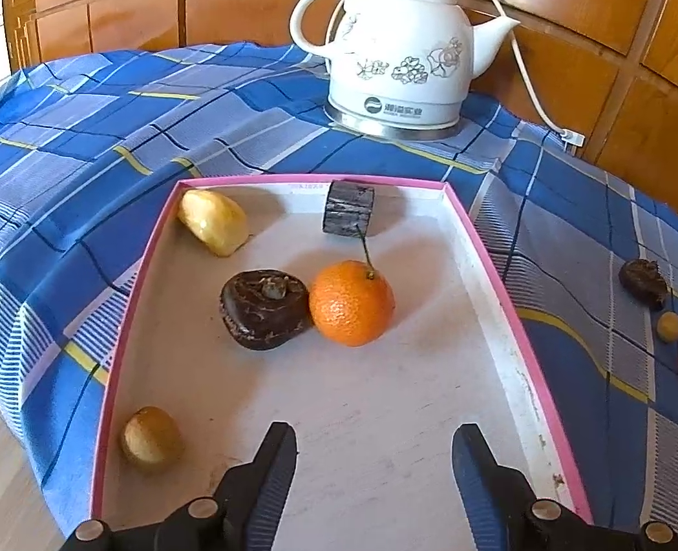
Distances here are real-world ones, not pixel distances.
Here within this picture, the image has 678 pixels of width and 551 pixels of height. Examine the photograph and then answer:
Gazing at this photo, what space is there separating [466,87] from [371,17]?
4.94 inches

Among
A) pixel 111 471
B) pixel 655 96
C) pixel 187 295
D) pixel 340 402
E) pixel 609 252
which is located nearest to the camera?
pixel 111 471

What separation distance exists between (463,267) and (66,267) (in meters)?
0.246

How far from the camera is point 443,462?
0.519 ft

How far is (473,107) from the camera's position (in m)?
0.497

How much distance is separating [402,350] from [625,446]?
144 mm

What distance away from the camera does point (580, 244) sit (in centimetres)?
29.6

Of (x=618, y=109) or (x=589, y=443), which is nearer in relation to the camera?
(x=589, y=443)

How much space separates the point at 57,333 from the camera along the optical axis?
0.187 m

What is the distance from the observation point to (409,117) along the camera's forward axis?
37.6cm

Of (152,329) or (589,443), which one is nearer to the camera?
(589,443)

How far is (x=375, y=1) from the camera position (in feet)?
1.068

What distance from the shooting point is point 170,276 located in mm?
222

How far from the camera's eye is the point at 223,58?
1.950 ft

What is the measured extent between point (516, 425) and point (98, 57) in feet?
2.932

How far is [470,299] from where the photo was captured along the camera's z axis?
0.231m

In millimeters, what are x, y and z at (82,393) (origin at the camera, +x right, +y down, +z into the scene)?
(-137, 56, 171)

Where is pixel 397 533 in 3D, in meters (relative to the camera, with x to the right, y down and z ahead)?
(0.022, 0.103, 0.135)

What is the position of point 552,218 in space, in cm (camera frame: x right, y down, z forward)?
(18.6, -5.5, 31.3)

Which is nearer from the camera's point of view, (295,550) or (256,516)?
(256,516)

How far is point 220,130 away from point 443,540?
38.4cm

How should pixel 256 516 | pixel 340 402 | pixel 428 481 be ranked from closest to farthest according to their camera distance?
pixel 256 516
pixel 428 481
pixel 340 402

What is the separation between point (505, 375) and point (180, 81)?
57.3cm
